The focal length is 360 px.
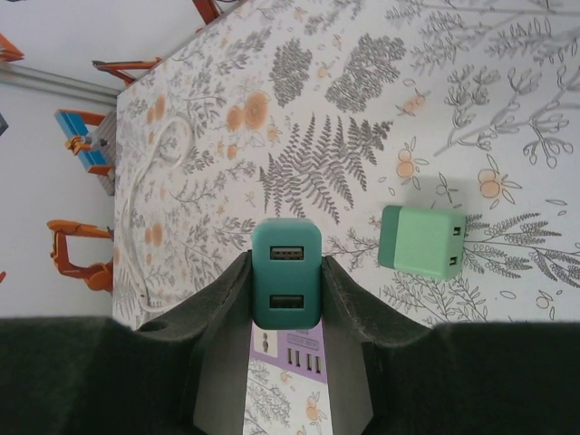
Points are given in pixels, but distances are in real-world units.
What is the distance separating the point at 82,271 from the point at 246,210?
0.567m

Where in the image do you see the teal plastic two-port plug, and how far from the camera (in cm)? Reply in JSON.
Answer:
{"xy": [286, 290], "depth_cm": 13.0}

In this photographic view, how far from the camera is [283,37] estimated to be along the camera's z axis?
13.78 inches

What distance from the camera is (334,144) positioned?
299 millimetres

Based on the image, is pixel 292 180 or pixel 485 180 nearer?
pixel 485 180

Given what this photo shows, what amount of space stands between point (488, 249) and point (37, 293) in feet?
2.677

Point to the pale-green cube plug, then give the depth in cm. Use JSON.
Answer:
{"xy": [421, 240], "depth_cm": 21.2}

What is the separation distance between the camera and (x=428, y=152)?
0.780 ft

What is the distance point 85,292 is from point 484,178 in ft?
2.681

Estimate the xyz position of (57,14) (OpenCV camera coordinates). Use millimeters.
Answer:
(-327, -281, 493)

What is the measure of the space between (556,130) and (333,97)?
164mm

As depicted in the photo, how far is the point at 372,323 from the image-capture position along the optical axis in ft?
0.252

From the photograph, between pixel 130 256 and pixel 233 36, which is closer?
pixel 233 36

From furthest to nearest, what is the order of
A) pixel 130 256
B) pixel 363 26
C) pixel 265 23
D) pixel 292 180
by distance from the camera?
pixel 130 256
pixel 265 23
pixel 292 180
pixel 363 26

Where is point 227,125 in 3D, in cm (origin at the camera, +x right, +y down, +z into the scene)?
(-7.5, -10.7, 42.1)

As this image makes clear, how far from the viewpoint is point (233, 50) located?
415mm

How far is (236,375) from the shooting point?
0.286 ft

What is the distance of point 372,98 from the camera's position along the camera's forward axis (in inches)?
10.67

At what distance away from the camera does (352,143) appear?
0.933ft
